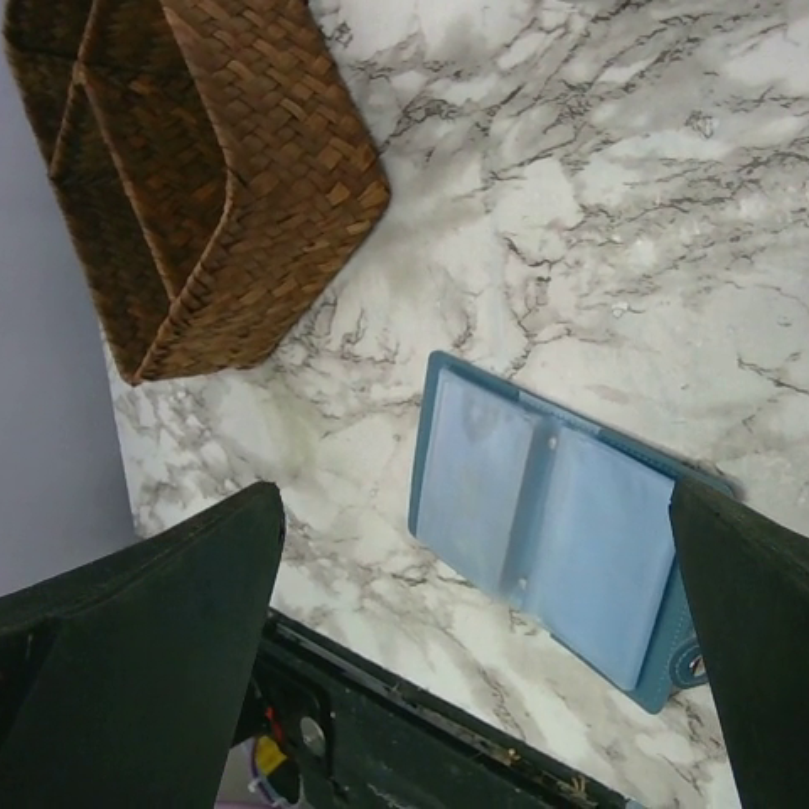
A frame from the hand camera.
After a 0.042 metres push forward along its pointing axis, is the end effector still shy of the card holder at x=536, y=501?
yes
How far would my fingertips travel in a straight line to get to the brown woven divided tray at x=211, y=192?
approximately 29.7 centimetres
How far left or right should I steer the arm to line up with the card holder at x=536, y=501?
2.1 centimetres to the right
